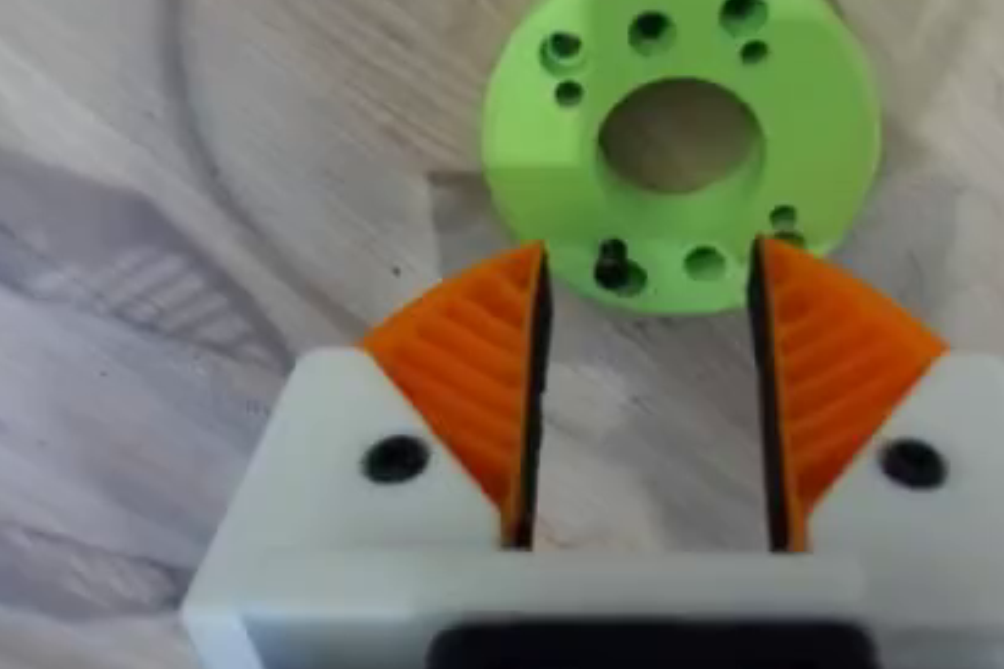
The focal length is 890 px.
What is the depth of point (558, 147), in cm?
19.7
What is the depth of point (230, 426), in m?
0.264
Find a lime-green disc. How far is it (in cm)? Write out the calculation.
Location: (675, 8)
Opposite edges: (484, 125), (878, 125)
Span in the image = 878 - 484 = 394 px
Physical span ≈ 8.6 cm
Depth = focal length * physical span / span in the image = 890 * 8.6 / 394 = 19.4 cm
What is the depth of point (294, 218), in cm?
22.9
